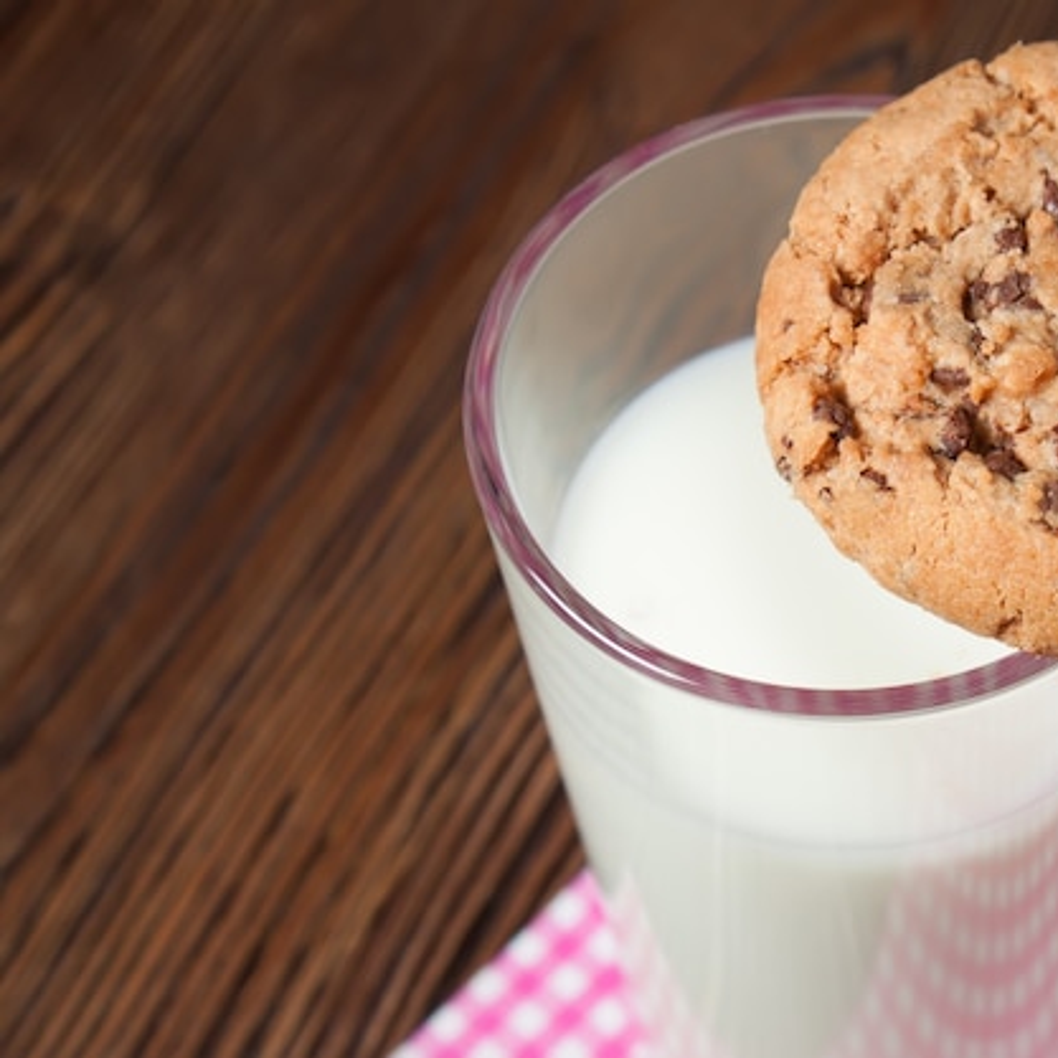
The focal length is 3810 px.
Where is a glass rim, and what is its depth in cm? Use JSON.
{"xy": [539, 556], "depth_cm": 39.8}
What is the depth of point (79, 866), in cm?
52.3
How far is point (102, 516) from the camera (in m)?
0.556
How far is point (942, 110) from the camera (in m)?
0.390
